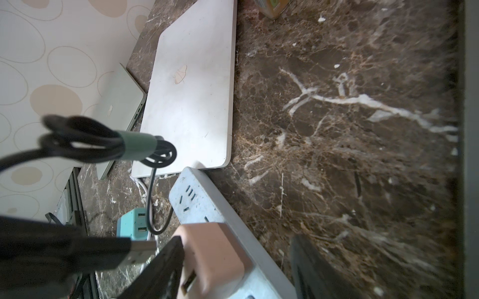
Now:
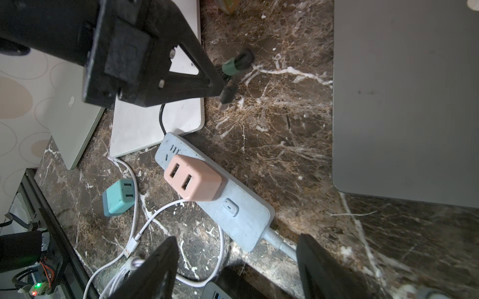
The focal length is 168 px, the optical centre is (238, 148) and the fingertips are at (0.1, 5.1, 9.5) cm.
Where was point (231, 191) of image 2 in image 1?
[259, 287]
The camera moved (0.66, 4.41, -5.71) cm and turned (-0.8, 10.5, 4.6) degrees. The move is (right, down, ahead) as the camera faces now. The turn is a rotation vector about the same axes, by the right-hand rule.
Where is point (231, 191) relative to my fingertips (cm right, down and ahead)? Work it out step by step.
In image 1: (259, 287)
Lens distortion: small
Without the rotation = (259, 287) rotated by (0.8, -10.5, -4.6) degrees = (239, 281)
Disparity in y = 281 − 191 = 90 px
Pixels from centre = 281 − 148 = 133 px
Depth = (focal length × move down − pixels from centre × move ahead) ÷ disparity = (168 × 4.41 − 133 × (-5.71)) ÷ 90 = (740.88 − (-759.43)) ÷ 90 = 1500.31 ÷ 90 = 16.7 cm
Right of the camera ≈ -0.6 cm
Down from the camera ≈ 4.0 cm
Offset = (right, down, depth) − fingertips = (-0.6, 4.0, 16.7) − (0.1, 5.1, 9.5) = (-0.7, -1.1, 7.2) cm
Between the fingers? no
